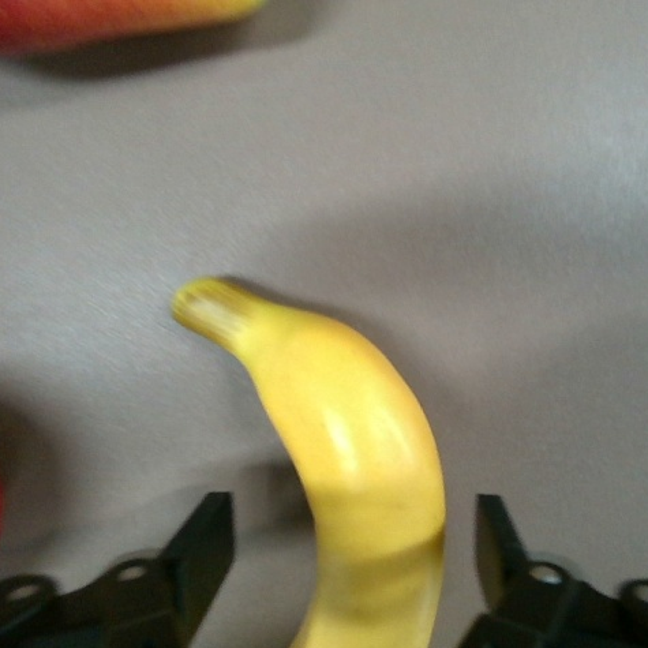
In this camera frame, the fingers aim at the banana located at (348, 437) once they move up.
